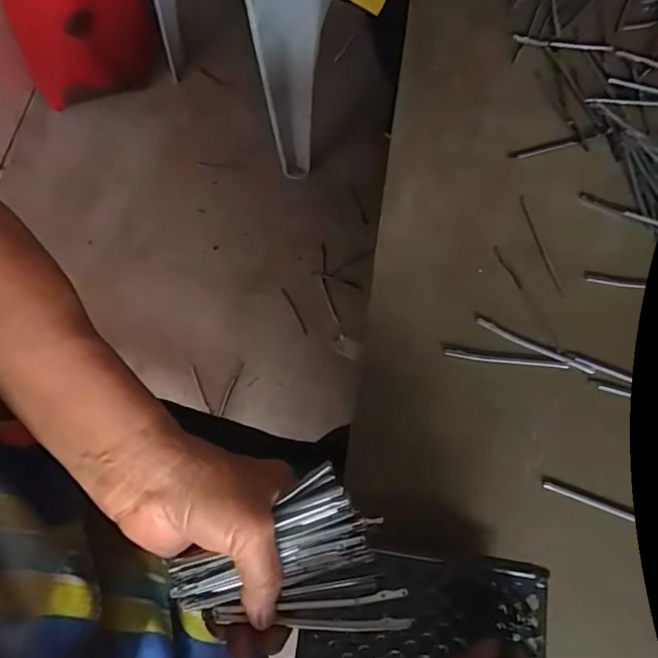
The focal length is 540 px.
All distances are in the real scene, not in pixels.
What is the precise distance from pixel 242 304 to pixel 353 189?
0.33 m

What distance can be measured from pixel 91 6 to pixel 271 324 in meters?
0.62

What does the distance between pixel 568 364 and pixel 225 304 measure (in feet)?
2.21

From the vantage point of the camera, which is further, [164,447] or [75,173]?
[75,173]

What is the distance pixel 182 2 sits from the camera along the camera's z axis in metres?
1.20

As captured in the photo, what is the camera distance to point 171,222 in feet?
3.52

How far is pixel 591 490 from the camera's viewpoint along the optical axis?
1.412 feet

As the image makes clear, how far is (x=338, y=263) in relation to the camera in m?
1.06

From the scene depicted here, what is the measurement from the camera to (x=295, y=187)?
1124 mm

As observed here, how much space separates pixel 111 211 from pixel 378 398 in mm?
849

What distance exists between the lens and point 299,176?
1.11 m

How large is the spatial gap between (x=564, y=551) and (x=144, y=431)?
33.6 centimetres

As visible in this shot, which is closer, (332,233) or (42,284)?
(42,284)

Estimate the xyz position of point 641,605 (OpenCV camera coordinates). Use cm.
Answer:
(23.7, 21.0, 40.8)

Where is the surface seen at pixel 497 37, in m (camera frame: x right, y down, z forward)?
(0.180, -0.312, 0.574)

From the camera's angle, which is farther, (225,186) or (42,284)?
(225,186)

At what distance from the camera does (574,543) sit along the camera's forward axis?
0.42m

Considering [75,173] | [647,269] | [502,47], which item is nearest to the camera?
[647,269]

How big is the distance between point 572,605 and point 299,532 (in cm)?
25.1

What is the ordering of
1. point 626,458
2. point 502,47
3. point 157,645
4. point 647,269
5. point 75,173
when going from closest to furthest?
point 157,645
point 626,458
point 647,269
point 502,47
point 75,173

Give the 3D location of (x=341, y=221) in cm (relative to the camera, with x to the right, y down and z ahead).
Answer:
(2.5, -21.9, 109.5)

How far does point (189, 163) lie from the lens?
3.663ft

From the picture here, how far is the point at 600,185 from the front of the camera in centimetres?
52.6
